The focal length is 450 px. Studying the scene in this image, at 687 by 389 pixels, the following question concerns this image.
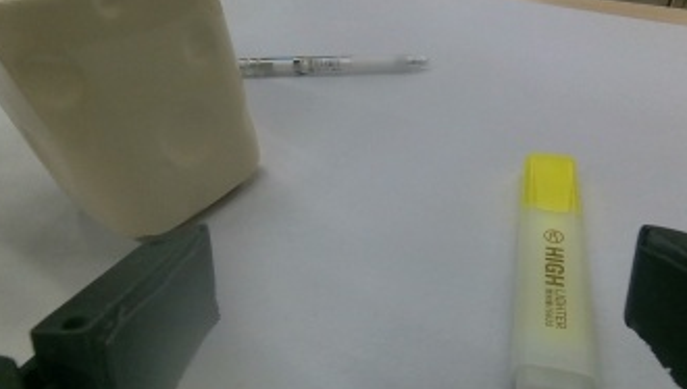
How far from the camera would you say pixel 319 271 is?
186 millimetres

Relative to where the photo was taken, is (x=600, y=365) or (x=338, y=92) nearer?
(x=600, y=365)

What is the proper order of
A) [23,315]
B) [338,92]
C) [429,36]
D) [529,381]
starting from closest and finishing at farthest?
[529,381] → [23,315] → [338,92] → [429,36]

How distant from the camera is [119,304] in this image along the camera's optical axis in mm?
65

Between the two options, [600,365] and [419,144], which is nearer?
[600,365]

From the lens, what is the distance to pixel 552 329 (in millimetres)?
136

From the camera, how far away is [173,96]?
18.3 cm

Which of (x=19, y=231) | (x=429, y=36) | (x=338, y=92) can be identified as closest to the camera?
(x=19, y=231)

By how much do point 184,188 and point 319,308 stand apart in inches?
3.22

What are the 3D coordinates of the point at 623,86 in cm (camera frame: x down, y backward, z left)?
(-6.8, -27.0, -17.4)

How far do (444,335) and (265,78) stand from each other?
0.792 feet

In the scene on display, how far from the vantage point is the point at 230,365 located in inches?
6.20

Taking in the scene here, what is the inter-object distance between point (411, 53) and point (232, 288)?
0.765 ft

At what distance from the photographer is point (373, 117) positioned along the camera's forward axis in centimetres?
27.5

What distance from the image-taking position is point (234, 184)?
0.225 m

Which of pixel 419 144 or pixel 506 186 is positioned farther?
pixel 419 144

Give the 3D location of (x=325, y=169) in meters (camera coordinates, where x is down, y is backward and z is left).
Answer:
(-0.013, -0.239, 0.009)

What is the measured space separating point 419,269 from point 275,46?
0.862 feet

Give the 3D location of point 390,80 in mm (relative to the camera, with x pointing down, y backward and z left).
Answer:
(-78, -309, -32)

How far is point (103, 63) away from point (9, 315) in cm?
11.1

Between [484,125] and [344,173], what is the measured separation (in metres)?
0.087

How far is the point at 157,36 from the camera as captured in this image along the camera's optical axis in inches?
6.69

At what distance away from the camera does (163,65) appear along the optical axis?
0.575 feet
